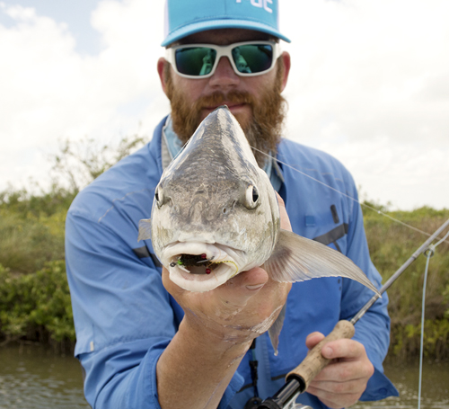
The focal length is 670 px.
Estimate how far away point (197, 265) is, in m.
0.413
